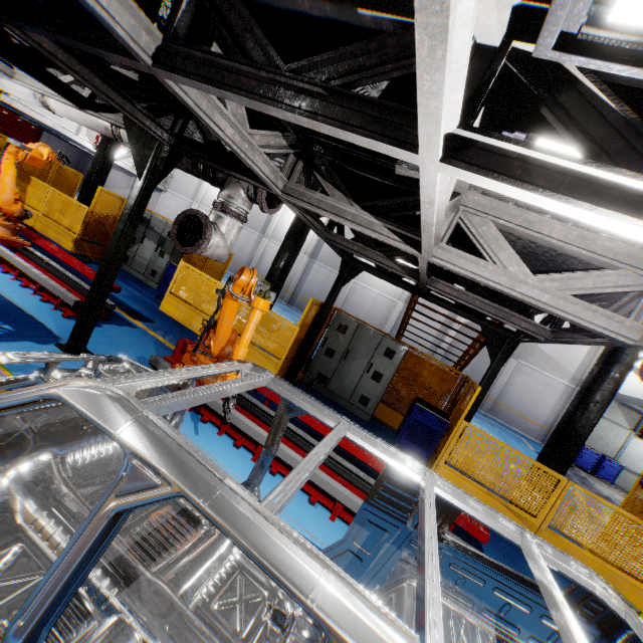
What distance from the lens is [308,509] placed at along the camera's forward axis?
4.11 metres

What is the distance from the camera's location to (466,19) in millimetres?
998

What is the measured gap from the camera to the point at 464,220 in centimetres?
337

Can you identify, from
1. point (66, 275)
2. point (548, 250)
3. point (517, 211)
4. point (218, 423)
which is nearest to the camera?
point (517, 211)

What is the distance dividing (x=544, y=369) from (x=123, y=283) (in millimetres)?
22758

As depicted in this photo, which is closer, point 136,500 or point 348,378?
point 136,500

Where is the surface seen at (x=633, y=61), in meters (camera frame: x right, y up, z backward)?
(1.12, 0.94, -1.16)

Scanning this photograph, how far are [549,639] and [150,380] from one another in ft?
9.57

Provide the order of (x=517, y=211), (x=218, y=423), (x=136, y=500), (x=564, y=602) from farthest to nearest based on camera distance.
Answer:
(x=218, y=423) → (x=517, y=211) → (x=564, y=602) → (x=136, y=500)

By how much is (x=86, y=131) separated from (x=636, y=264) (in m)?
30.2

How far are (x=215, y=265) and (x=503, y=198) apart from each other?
8.68 metres

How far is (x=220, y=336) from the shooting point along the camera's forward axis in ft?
15.2

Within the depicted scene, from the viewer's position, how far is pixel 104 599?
6.23 feet

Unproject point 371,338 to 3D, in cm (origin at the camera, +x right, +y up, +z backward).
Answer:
(130, -43, -841)

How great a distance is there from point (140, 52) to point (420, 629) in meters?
3.19

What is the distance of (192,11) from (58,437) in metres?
3.16

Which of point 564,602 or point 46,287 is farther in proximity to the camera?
point 46,287

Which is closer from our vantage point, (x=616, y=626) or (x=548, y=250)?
(x=616, y=626)

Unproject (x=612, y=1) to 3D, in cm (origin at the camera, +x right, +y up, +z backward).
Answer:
(95, 104, -105)

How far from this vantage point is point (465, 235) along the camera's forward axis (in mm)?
4652

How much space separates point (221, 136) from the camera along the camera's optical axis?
2850 mm

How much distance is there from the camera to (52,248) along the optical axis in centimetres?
733

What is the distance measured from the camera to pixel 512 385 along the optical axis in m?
20.5
